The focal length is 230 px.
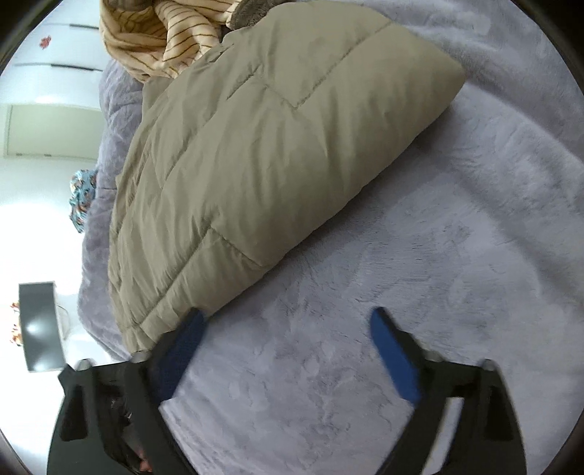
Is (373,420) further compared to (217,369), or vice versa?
(217,369)

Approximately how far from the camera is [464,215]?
11.3cm

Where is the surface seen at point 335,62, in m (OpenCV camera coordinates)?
(0.028, -0.108, 0.094)

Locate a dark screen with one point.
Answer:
(40,325)

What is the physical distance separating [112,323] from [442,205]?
71.5cm

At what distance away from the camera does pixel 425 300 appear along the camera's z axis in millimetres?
129

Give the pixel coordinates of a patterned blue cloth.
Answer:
[82,197]

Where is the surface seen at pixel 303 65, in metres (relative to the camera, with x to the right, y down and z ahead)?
(0.011, -0.116, 0.106)

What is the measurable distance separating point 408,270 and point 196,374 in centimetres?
24.9

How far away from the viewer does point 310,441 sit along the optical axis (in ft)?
0.512

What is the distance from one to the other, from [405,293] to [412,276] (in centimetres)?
1.3

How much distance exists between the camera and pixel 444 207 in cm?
12.2

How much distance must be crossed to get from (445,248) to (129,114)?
67.0 centimetres

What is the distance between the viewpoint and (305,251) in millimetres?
179

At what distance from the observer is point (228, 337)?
0.204 m

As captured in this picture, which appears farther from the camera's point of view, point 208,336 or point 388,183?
point 208,336

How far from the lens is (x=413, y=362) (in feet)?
0.220

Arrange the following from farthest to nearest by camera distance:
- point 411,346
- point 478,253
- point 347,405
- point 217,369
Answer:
point 217,369
point 347,405
point 478,253
point 411,346

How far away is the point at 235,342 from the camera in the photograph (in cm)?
20.0
